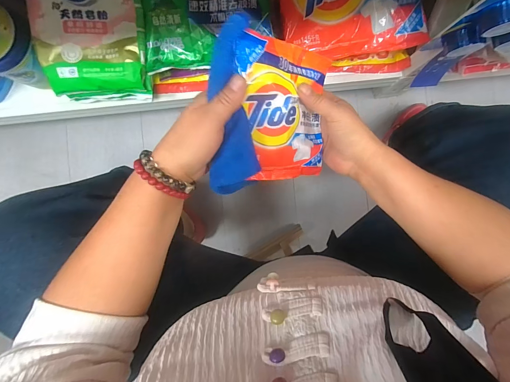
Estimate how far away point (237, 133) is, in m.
0.28
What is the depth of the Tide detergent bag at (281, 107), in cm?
34.0
